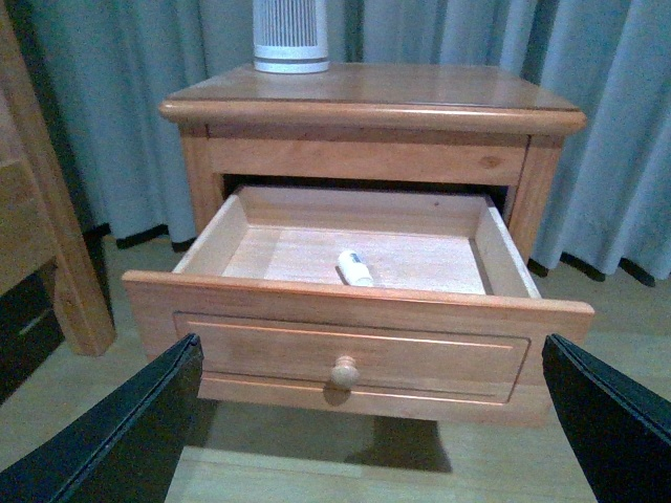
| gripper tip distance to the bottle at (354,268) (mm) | 346 |
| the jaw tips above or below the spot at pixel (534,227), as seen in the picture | below |
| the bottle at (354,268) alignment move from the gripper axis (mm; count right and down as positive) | (11, 165) |
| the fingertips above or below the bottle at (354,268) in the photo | below |
